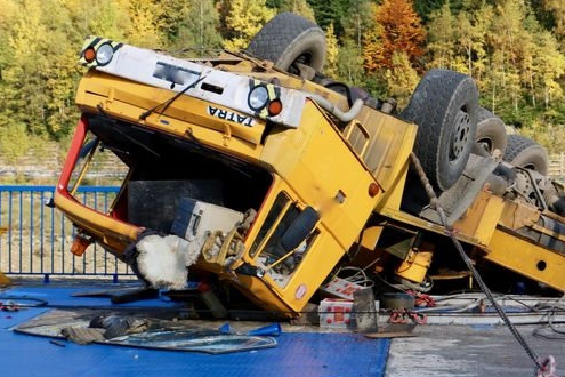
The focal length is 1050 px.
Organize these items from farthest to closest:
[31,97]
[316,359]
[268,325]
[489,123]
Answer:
[31,97] > [489,123] > [268,325] > [316,359]

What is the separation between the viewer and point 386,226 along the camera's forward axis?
11.2 m

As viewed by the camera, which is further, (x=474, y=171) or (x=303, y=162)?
(x=474, y=171)

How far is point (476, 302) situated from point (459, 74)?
8.20ft

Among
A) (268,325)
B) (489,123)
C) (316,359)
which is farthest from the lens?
(489,123)

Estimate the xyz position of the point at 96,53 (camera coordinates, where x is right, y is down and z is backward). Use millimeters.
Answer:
(-1740, -1269, -9893)

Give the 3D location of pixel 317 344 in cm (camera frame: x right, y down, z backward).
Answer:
(33, 143, -964)

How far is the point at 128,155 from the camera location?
36.6 ft

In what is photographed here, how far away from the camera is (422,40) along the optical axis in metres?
74.5

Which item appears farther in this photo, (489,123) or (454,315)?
(489,123)

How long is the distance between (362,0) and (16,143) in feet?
98.3

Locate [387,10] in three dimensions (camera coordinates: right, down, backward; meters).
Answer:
(7.64, -12.94, -75.72)

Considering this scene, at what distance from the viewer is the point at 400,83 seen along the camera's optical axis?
68.7 meters

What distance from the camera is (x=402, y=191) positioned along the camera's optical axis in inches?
431

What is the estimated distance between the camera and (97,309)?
39.3 feet

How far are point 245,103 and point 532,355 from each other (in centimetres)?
355

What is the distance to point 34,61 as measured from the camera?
66899mm

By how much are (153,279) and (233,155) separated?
4.35 feet

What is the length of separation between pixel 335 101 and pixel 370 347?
258 centimetres

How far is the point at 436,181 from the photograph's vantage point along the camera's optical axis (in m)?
10.9

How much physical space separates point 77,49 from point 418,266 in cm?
5786

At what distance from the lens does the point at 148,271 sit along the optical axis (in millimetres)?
9554

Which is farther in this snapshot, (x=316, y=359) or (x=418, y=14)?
(x=418, y=14)
